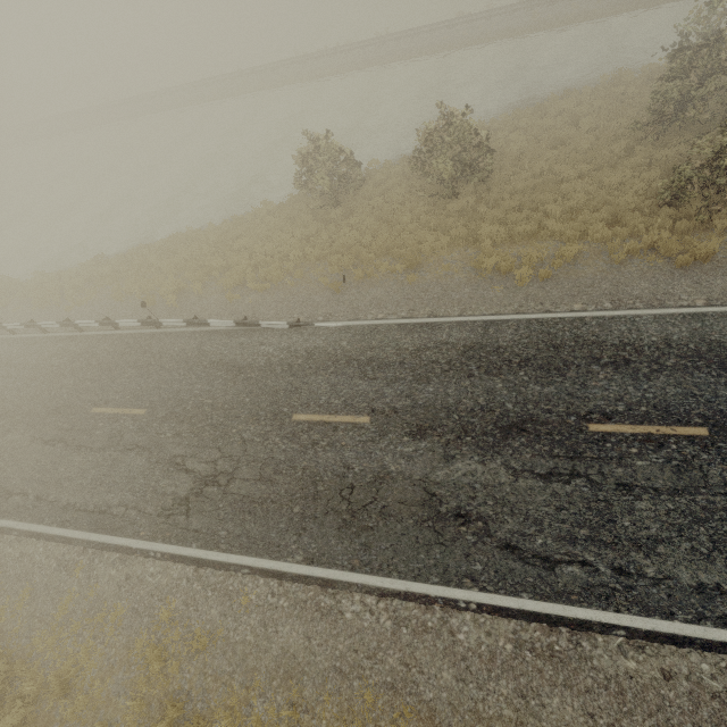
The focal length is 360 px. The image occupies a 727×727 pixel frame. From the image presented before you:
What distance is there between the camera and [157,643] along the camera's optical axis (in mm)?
7883

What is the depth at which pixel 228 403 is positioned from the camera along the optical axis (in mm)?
11070

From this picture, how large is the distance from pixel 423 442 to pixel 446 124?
1147 cm

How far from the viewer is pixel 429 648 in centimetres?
682

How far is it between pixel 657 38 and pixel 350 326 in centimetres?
2665

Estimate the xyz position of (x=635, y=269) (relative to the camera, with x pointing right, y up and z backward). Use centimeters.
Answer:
(827, 285, -1105)

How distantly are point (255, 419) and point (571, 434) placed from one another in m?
8.18

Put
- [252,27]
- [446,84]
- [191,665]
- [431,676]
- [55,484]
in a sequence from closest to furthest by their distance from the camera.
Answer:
[431,676], [191,665], [55,484], [446,84], [252,27]

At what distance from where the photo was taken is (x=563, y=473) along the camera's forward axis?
7852mm

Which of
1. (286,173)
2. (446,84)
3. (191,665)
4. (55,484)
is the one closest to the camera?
(191,665)

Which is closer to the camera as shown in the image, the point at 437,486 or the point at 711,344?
the point at 437,486

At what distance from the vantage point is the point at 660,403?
27.1 feet

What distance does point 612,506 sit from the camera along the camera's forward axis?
7305mm

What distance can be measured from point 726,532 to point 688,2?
3423cm

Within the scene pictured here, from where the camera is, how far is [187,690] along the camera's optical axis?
727 centimetres

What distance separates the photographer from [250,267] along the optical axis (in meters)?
15.2

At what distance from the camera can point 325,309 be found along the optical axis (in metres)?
13.1

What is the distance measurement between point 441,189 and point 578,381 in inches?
416

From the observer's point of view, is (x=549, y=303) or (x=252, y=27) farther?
(x=252, y=27)

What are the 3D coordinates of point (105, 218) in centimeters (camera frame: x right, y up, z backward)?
(-1703, 954, -2395)
